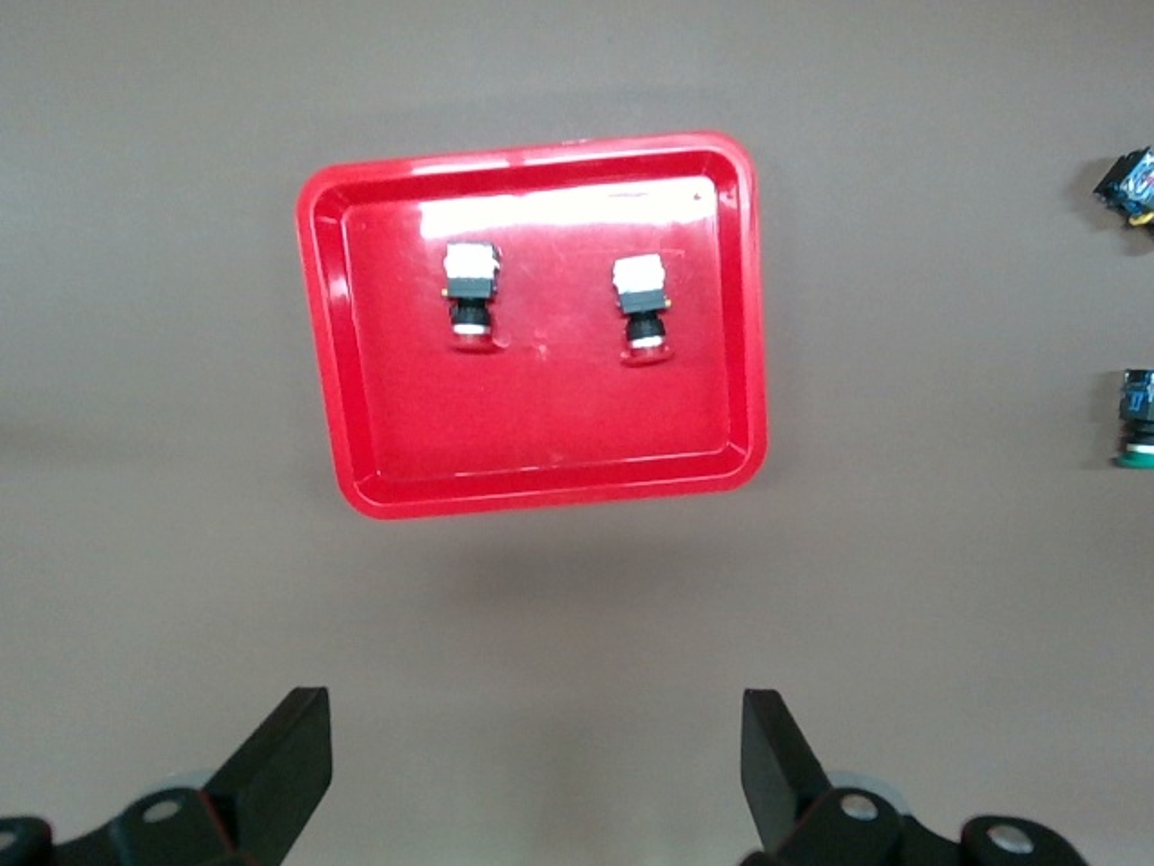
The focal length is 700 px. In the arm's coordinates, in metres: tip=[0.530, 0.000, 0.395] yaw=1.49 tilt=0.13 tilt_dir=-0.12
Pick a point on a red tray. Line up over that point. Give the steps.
Red tray: pixel (543, 419)
Going straight down, the gripper lands at: (571, 409)
Gap right in the picture ≈ -0.023 m
Gap up in the picture ≈ -0.007 m
Picture right, in the arm's axes = (cos(yaw), sin(yaw)) = (cos(1.49), sin(1.49)) = (0.081, 0.997)
Picture up, in the arm's axes = (-sin(yaw), cos(yaw)) = (-0.997, 0.081)
Move = gap right × picture right + gap up × picture up = -0.023 × (0.081, 0.997) + (-0.007) × (-0.997, 0.081) = (0.005, -0.023) m
Target = tip + move = (0.530, 0.000) + (0.005, -0.023) = (0.535, -0.023) m
Distance to move = √(0.005² + (-0.023)²) = 0.024 m
Lined up already (within 0.02 m)? 0.024 ≥ 0.02, so no
